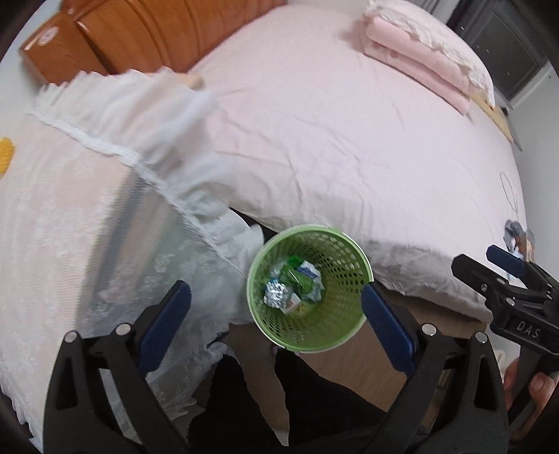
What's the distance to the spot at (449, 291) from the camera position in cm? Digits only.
53.8
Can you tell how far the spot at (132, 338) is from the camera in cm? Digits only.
6.1
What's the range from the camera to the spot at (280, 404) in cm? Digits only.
79.6
